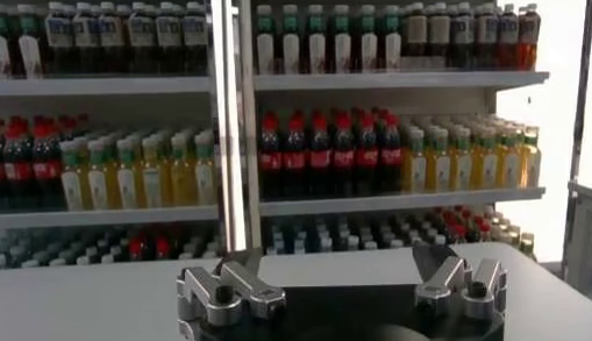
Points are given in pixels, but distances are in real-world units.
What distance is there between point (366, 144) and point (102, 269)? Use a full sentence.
The actual distance between point (366, 144) and point (102, 269) is close to 752 mm.
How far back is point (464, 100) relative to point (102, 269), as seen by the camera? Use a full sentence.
The front-to-back separation from point (102, 269) back to point (464, 100) is 855 mm.
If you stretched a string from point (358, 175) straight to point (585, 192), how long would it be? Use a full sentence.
The actual distance between point (358, 175) and point (585, 192) is close to 595 mm.
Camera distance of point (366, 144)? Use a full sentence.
Looking through the camera, point (366, 144) is about 1112 mm away.
